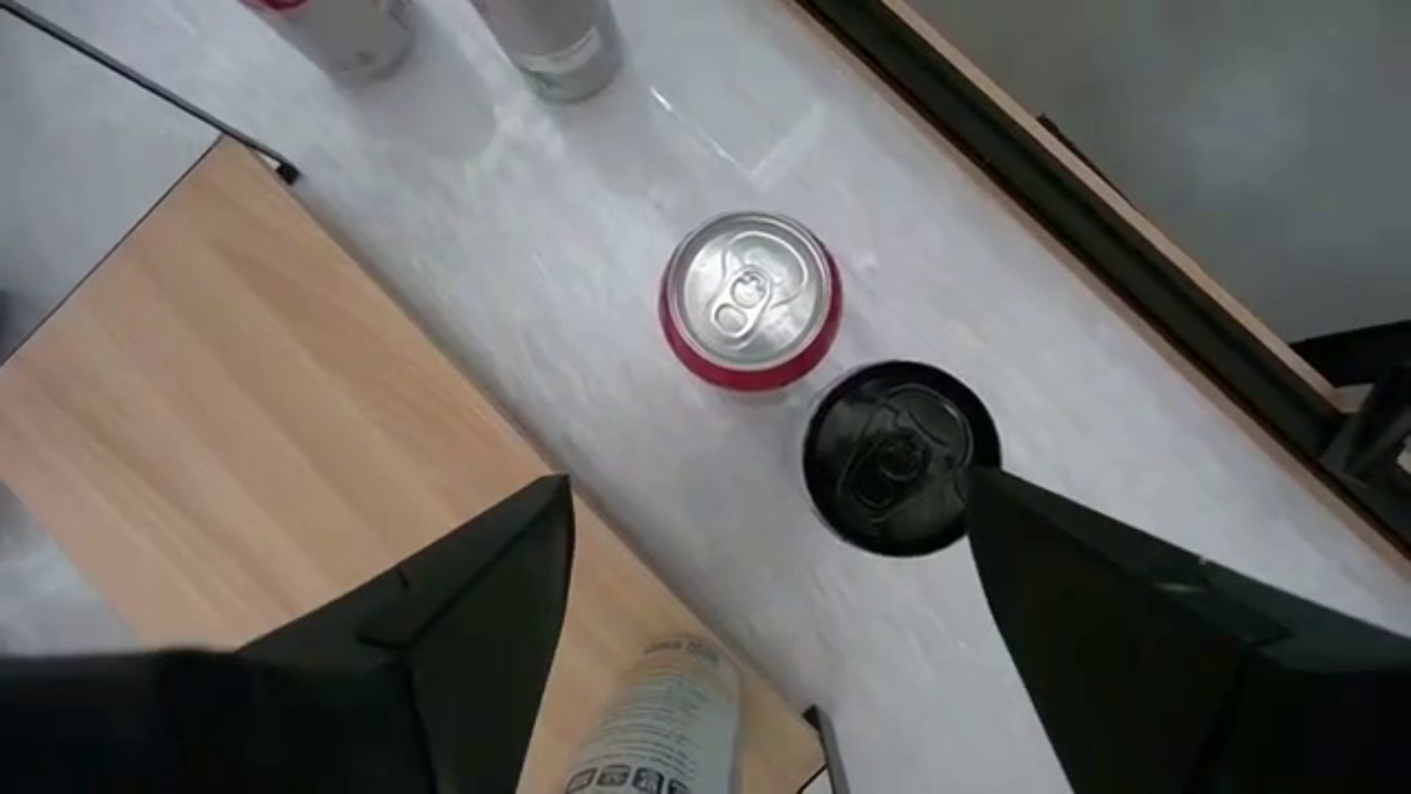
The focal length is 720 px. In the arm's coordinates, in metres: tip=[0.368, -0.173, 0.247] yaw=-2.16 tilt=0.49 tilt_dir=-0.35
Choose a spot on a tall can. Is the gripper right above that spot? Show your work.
Tall can: at (556, 34)
Spot straight below the gripper: (792, 490)
Gap right in the picture: about -0.102 m
Gap up in the picture: about 0.203 m
Picture right, in the arm's axes = (cos(yaw), sin(yaw)) = (cos(-2.16), sin(-2.16)) = (-0.556, -0.831)
Picture up, in the arm's axes = (-sin(yaw), cos(yaw)) = (0.831, -0.556)
Move = gap right * picture right + gap up * picture up = -0.102 * (-0.556, -0.831) + 0.203 * (0.831, -0.556) = (0.225, -0.028) m
New position = tip + move = (0.368, -0.173) + (0.225, -0.028) = (0.593, -0.201) m
Distance to move = sqrt(0.225^2 + (-0.028)^2) = 0.227 m
Lined up (within 0.02 m)? 0.227 >= 0.02, so no
